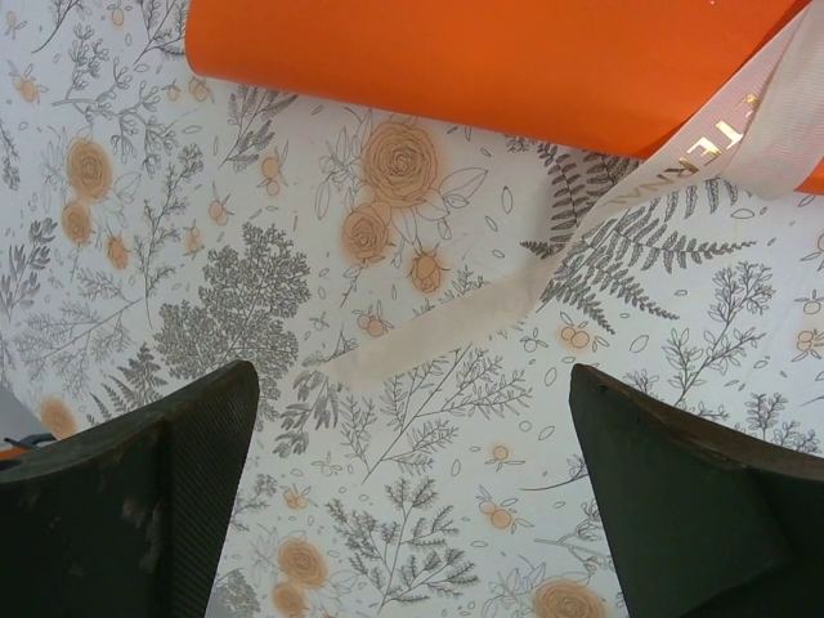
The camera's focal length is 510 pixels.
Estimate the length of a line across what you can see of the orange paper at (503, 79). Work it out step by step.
True size ≈ 21.1 cm
Endpoints: (227, 79), (728, 79)
Size in the image = 728 - 227 = 501 px
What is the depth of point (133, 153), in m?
0.31
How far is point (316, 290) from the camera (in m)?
0.29
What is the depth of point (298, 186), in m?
0.28
